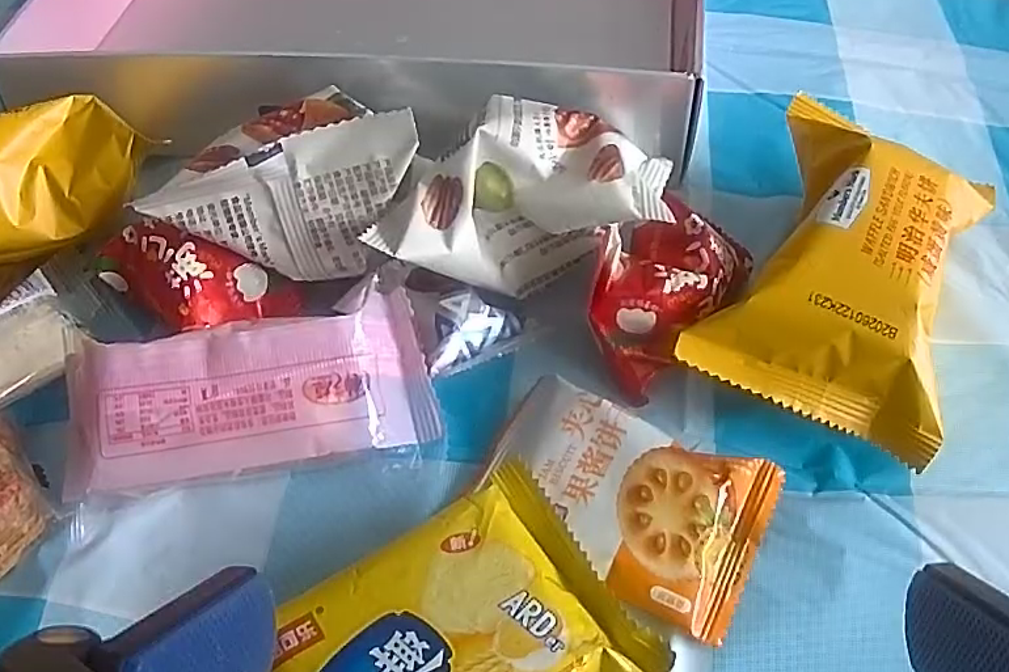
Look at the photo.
(1) If someone said the yellow cake packet at (11,186) is to the right of the pink packet at (258,393) in this photo, would they be right? Format: JSON
Solution: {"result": "no"}
(2) Is the x-value of the pink packet at (258,393) larger than that of the yellow cake packet at (11,186) in the image? Format: JSON
Solution: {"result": "yes"}
(3) If you crop this photo a little at a time from the top edge, which of the yellow cake packet at (11,186) or the pink packet at (258,393) gets cut off first? Format: JSON
Solution: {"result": "the yellow cake packet"}
